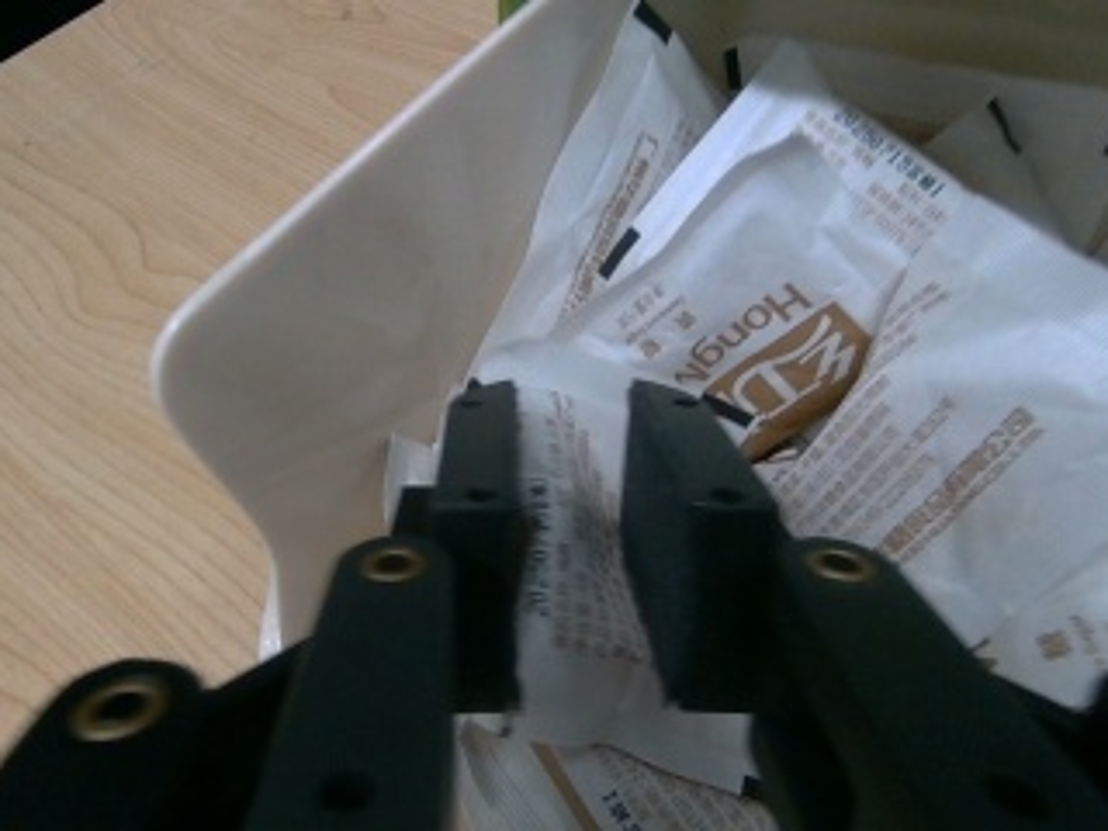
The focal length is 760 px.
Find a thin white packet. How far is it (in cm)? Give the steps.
Location: (652, 109)
Edges: (542, 335), (683, 45)
Size in pixels = √((683 - 542)² + (335 - 45)²) = 322 px
True size ≈ 5.4 cm
Depth = focal length × true size / size in pixels = 760 × 5.4 / 322 = 12.7 cm
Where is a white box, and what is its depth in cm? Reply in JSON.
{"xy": [316, 347], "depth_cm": 10.2}
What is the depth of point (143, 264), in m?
0.268
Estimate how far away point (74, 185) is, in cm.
30.3
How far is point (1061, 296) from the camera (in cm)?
9.6
